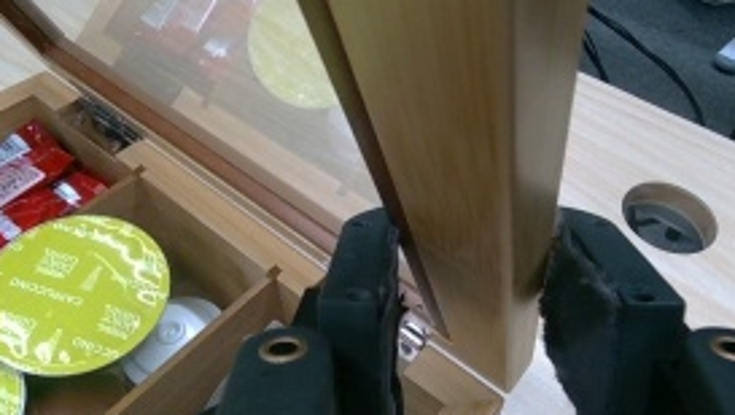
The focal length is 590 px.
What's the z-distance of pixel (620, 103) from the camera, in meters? 0.36 meters
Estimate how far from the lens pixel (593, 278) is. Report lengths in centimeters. 8 centimeters
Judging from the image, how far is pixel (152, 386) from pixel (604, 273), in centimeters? 13 centimeters
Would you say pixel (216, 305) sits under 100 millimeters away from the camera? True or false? false
